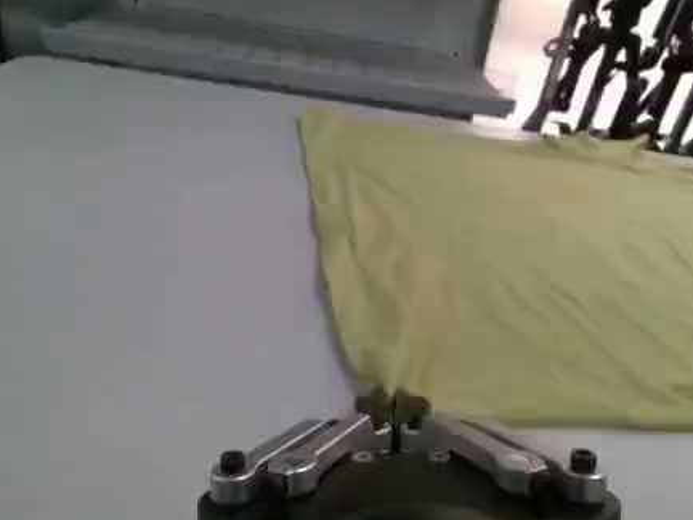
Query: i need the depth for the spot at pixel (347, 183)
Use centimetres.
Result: 41.9 cm
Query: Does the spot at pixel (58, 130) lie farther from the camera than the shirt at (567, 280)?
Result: yes
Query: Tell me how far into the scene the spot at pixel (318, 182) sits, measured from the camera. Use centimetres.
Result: 41.2 cm
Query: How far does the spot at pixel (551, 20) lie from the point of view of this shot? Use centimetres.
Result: 136.1 cm
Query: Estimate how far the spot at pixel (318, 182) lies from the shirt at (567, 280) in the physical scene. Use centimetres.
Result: 19.4 cm
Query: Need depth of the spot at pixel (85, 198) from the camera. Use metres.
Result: 0.336 m
